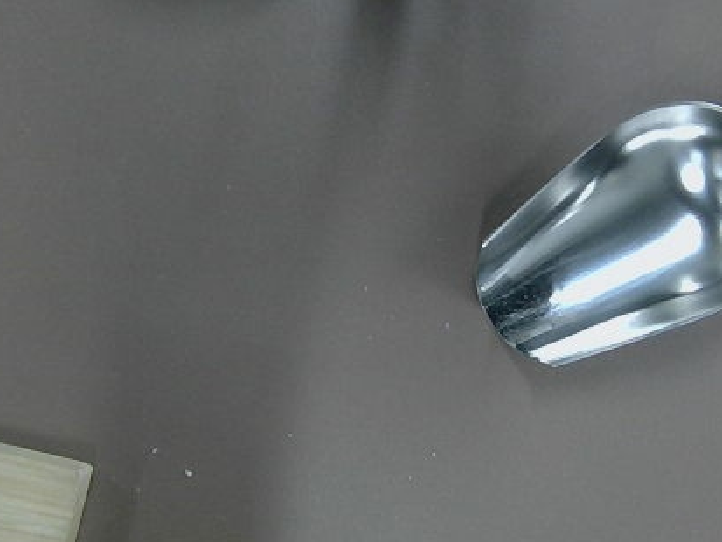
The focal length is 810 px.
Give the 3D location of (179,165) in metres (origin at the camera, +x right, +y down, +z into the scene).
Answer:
(-0.088, -0.051, 0.405)

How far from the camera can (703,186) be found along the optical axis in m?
0.372

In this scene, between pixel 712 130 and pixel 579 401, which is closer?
pixel 712 130

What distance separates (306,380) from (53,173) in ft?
0.517

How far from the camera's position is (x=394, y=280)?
39.9cm

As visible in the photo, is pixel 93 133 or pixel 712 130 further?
pixel 93 133

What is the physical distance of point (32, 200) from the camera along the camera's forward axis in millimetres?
405

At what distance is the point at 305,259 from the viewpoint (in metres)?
0.400

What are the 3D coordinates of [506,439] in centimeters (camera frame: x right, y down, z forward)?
(7.1, 8.3, 39.2)

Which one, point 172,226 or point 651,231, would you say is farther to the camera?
point 172,226

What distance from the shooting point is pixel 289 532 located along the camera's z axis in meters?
0.390

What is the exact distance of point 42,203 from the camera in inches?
15.93

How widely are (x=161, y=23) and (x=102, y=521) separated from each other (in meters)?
0.243

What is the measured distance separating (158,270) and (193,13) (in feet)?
0.419

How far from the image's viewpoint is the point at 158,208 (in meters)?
0.404

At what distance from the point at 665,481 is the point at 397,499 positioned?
0.438ft

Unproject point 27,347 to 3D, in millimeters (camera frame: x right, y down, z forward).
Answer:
(-159, 37, 399)

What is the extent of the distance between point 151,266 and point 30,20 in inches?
5.27

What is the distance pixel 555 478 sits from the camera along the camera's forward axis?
390mm

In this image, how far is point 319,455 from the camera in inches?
15.46

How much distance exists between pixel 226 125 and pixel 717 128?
234 mm
